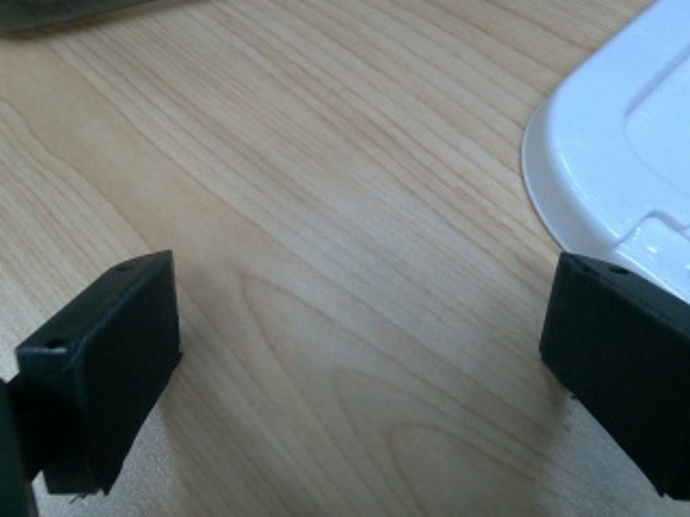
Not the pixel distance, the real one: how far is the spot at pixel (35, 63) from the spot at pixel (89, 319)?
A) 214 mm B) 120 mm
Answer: B)
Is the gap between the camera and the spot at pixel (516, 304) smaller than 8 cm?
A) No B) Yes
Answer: A)
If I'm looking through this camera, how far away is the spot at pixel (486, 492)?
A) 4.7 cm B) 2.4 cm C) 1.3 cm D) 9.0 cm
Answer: D)
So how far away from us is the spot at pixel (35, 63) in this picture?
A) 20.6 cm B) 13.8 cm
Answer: B)
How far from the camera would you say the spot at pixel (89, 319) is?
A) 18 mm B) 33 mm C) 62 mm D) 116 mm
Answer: C)
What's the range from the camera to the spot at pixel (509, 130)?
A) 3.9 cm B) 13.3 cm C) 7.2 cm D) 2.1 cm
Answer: B)
